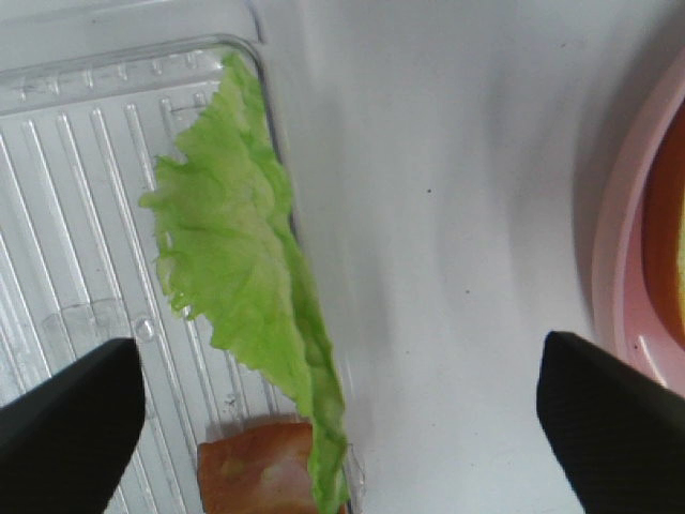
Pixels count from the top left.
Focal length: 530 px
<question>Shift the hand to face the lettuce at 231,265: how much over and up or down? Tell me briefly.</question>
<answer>Just 1.3 inches left and 0.1 inches up.</answer>
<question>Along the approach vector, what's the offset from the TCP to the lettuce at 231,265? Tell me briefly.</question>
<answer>Close to 2.1 inches.</answer>
